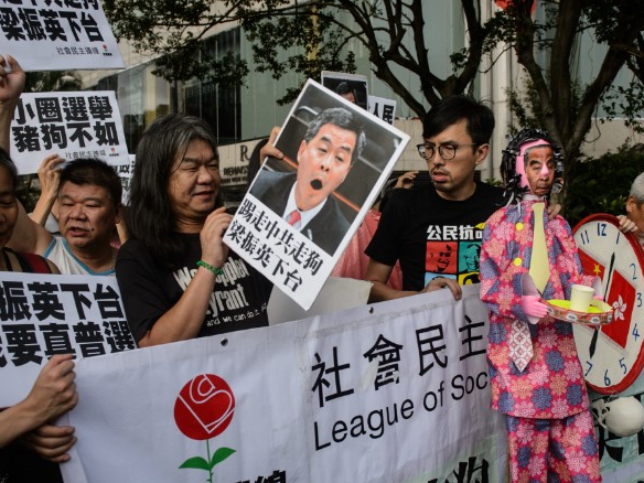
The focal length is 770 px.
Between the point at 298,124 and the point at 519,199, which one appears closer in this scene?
the point at 298,124

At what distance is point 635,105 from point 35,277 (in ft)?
46.9

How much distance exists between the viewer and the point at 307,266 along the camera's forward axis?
2.22 m

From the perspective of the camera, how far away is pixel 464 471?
10.0ft

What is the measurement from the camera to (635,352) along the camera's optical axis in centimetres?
336

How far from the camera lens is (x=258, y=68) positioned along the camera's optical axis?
482 inches

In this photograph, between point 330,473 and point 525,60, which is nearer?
point 330,473

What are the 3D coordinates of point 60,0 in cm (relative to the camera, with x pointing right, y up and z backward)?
(-135, 124, -393)

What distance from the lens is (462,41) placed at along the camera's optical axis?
18.7 metres

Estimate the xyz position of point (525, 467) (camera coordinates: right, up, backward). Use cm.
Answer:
(74, -82, -285)

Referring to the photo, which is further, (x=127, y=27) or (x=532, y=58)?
(x=127, y=27)

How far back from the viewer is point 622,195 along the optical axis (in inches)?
374

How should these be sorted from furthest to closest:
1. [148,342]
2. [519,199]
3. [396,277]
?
[396,277] → [519,199] → [148,342]

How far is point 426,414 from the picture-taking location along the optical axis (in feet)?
9.46

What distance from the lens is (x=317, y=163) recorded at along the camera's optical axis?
232 cm

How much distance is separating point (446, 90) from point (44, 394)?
8.60m

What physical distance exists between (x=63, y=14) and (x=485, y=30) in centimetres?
707

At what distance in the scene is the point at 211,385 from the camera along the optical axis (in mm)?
2255

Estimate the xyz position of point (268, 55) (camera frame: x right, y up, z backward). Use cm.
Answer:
(-83, 288, -1198)

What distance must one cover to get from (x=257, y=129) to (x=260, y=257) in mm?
22762

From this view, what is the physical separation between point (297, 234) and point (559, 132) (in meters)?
6.73

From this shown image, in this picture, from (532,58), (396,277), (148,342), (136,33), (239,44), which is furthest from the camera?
(239,44)

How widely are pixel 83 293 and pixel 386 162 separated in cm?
97
